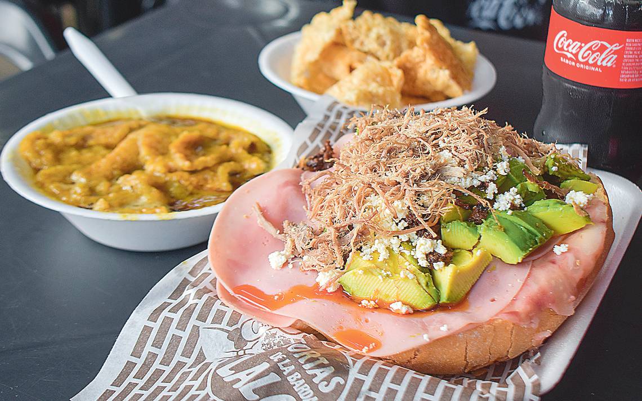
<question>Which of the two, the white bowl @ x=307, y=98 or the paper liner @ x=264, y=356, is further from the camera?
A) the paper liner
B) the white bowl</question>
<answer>B</answer>
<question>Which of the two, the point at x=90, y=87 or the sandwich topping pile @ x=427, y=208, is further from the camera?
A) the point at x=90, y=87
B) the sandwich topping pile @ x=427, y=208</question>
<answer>A</answer>
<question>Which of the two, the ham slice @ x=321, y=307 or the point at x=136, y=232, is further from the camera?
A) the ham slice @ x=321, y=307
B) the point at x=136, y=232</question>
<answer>B</answer>
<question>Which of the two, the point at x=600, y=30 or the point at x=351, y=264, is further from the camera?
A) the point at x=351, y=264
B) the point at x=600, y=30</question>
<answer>B</answer>
